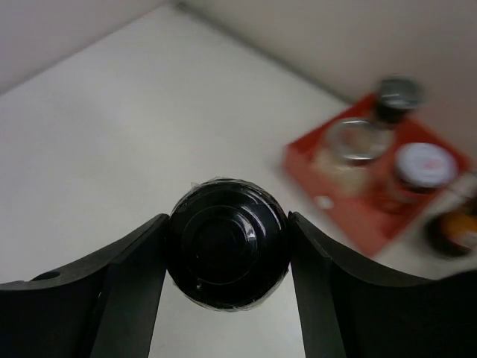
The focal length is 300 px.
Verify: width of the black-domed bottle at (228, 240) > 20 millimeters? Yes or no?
Yes.
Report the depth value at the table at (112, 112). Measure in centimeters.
About 52.2 centimeters.
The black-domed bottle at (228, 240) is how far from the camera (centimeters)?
About 12.6 centimeters.
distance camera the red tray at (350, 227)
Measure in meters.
About 0.393 meters.
